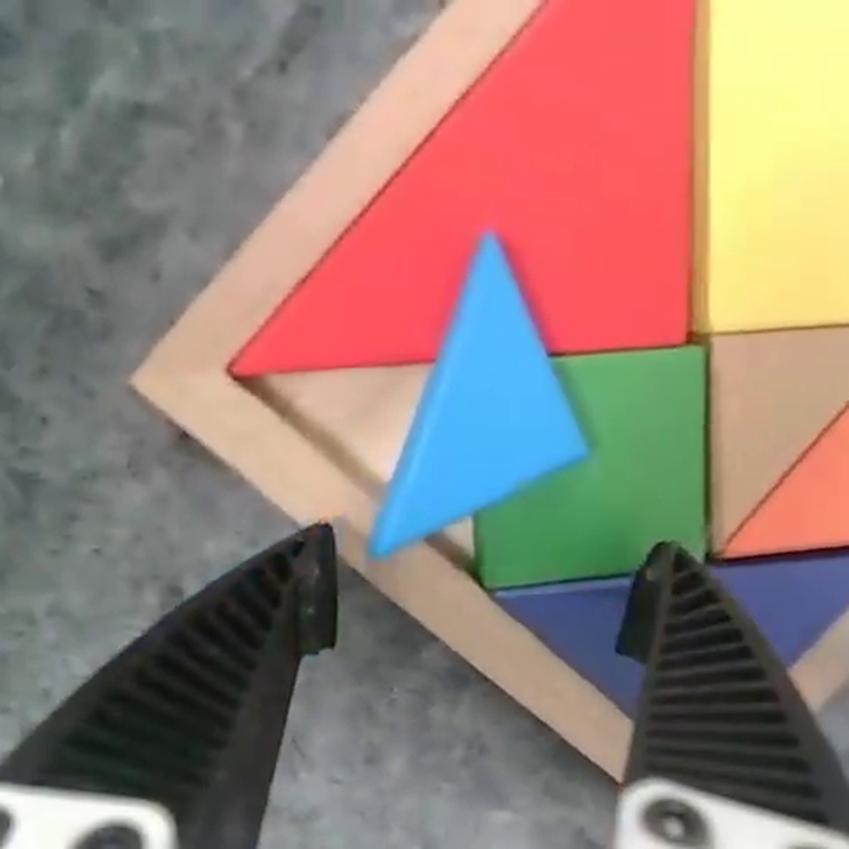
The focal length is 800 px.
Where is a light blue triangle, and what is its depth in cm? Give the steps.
Pixel: (481, 407)
Opposite edges: (423, 392), (587, 453)
Apparent size = √((587 - 423)² + (453 - 392)²) = 175 px
True size ≈ 2.7 cm
Distance from the camera = focal length × true size / apparent size = 800 × 2.7 / 175 = 12.3 cm
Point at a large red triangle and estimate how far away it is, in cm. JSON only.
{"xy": [552, 213], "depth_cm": 11.9}
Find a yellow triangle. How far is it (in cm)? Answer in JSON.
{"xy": [818, 160], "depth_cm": 12.0}
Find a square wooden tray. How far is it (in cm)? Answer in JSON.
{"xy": [349, 177], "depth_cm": 11.9}
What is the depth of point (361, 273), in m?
0.118
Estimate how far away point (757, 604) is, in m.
0.131
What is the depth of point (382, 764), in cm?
13.9
